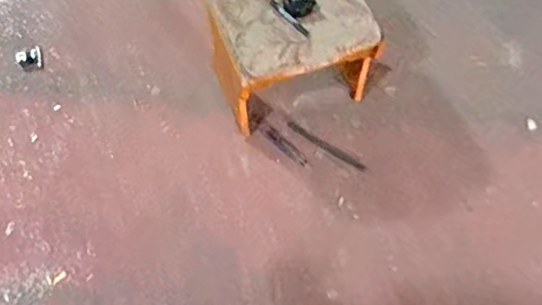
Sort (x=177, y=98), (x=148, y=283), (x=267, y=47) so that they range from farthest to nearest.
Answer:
(x=177, y=98), (x=148, y=283), (x=267, y=47)

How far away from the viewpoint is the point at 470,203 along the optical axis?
5.674 ft

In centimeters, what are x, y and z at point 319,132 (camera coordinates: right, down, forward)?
(13.6, -6.7, 175.2)

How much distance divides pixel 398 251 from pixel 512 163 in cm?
47.5

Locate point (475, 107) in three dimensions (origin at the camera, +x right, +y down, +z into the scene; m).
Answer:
(0.608, -0.147, 1.843)

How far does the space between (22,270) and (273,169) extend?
760 mm

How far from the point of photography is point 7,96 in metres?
1.735

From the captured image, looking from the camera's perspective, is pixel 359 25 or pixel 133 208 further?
pixel 133 208

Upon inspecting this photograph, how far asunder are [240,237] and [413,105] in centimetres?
67.5

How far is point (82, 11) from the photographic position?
1866mm

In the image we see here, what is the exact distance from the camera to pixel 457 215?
1.704 meters

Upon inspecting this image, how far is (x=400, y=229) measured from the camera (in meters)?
1.639

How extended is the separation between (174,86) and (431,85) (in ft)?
2.622

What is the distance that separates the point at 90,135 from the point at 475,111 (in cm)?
117.9

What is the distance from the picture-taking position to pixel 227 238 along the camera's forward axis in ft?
5.271

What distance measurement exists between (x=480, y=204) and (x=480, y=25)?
596 mm

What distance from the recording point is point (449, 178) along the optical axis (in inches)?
69.30

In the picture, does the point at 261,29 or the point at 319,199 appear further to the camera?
the point at 319,199

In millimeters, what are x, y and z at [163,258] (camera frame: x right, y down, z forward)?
(-303, 288, 1576)

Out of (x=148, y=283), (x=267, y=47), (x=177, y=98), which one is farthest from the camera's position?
(x=177, y=98)

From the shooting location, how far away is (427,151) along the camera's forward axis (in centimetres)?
177.4

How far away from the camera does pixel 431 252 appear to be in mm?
1629

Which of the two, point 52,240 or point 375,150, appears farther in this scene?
point 375,150
